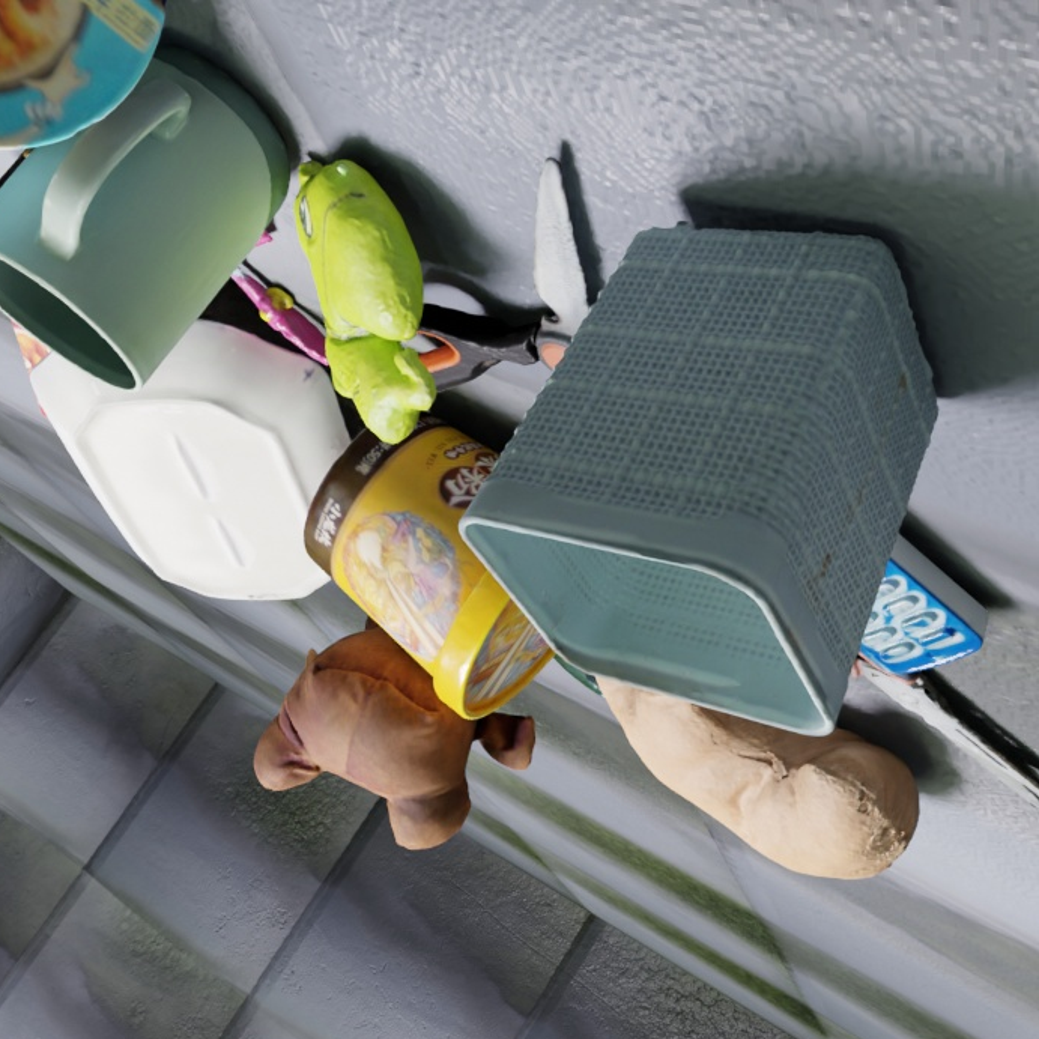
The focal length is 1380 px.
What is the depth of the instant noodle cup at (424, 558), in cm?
66.0
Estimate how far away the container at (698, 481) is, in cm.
38.4
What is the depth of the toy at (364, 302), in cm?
50.8
